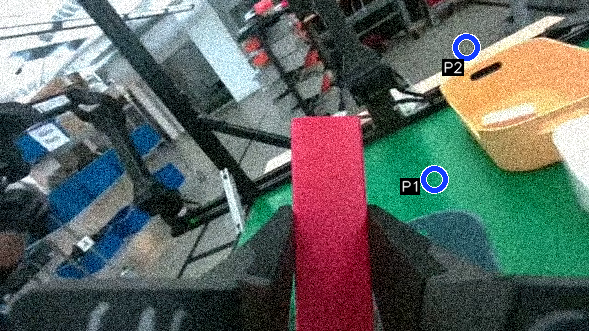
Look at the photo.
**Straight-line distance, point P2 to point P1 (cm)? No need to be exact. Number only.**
267

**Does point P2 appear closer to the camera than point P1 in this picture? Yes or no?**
no

